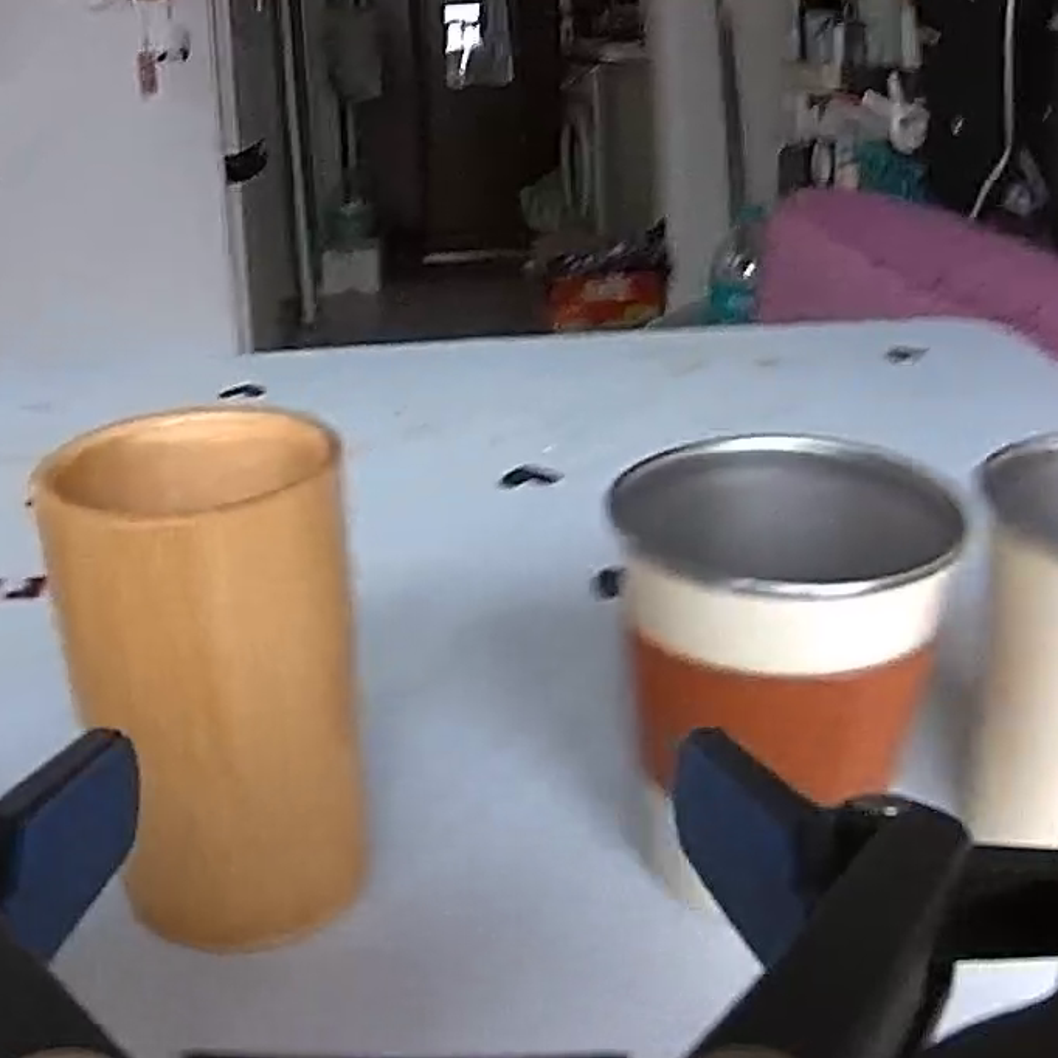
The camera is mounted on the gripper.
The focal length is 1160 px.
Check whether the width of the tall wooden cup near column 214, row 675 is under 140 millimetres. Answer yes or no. yes
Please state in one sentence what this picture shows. The picture shows a pale tabletop holding a tall wooden cup and two metal-rimmed cups, with the dark jaws of a gripper in the foreground.
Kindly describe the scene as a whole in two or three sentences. Several cups stand on a light-coloured table marked with small dark patches, while the black and blue fingers of a gripper extend into the lower part of the view. Behind the table, a pink surface is visible on the right and a white panel on the left. Between them, a dim and cluttered interior leads back towards a dark door-like panel.
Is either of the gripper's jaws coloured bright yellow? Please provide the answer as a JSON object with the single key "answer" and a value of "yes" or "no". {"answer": "no"}
